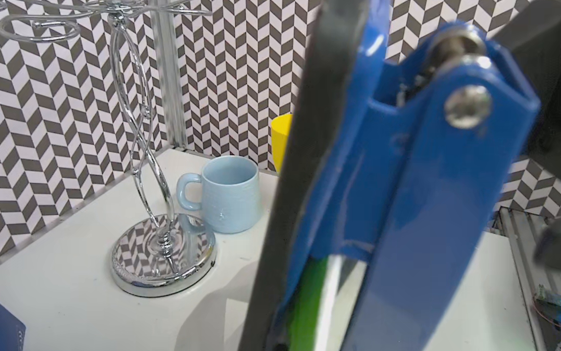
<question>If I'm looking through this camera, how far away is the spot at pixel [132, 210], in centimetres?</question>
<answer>60.2 cm</answer>
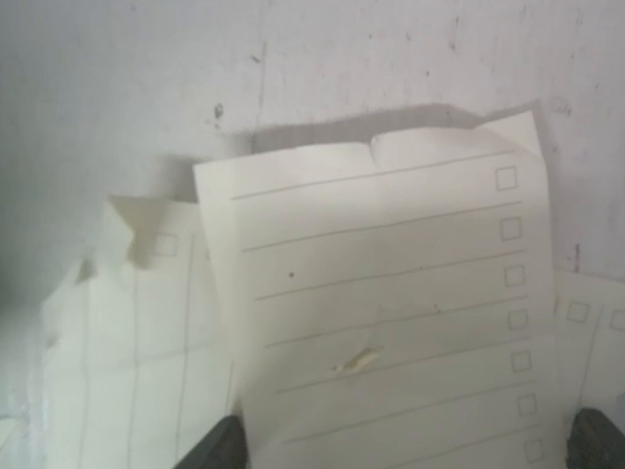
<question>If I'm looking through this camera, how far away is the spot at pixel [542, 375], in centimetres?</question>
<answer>9.0 cm</answer>
